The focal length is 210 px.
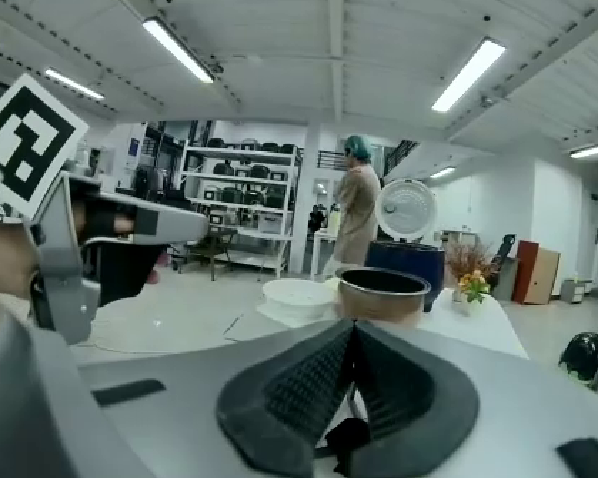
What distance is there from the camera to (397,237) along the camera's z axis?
81.8 cm

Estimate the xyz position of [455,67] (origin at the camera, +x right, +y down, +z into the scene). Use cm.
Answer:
(160.6, -188.5, 149.2)

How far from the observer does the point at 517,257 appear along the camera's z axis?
2308mm

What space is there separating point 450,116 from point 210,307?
13.367 feet

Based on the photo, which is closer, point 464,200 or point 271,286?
point 271,286

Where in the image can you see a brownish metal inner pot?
(383,291)

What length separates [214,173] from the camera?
3553 mm

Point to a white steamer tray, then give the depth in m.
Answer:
[301, 291], 0.725 m

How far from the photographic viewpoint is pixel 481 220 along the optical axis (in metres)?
3.317

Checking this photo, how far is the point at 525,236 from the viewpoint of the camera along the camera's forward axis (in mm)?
2177

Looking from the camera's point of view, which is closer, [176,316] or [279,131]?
[176,316]

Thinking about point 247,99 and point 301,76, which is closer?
point 301,76

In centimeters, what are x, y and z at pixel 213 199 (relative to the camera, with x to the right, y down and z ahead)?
(-143.6, -63.5, 358.4)

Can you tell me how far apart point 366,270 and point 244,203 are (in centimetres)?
313.2

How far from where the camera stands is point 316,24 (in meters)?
1.535

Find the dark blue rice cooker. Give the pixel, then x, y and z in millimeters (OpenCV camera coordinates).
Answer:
(410,258), at (332, 67, 594)

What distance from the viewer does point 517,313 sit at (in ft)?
6.351

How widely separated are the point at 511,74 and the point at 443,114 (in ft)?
4.352

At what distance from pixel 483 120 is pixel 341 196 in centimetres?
299.9

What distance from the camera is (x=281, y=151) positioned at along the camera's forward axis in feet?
10.813

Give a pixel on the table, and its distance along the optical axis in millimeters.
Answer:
[501, 330], 430 millimeters
